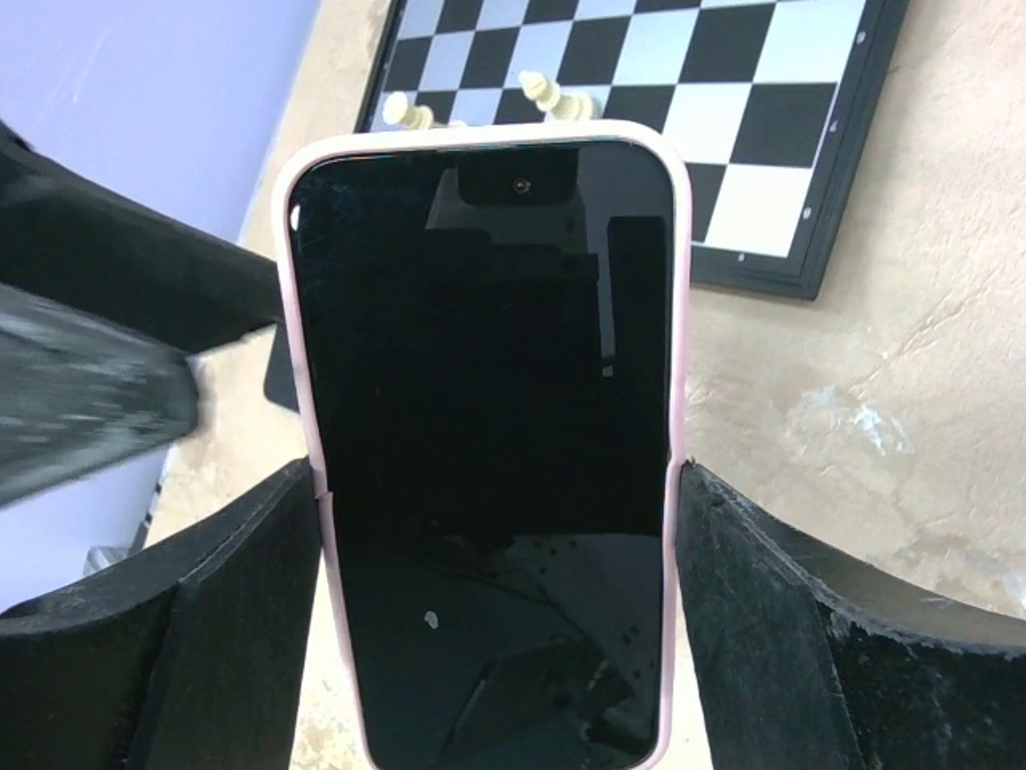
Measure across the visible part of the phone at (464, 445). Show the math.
Real size ≈ 7.2 cm
Opposite edges: (310, 445), (678, 445)
Size in pixels = 678 - 310 = 368 px
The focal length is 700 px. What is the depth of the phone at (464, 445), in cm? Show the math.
Depth = focal length * real size / size in pixels = 700 * 7.2 / 368 = 13.7 cm
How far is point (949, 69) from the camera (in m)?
0.265
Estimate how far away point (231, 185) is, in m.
0.600
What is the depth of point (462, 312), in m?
0.128
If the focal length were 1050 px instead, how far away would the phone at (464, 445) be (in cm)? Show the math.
Depth = focal length * real size / size in pixels = 1050 * 7.2 / 368 = 20.5 cm
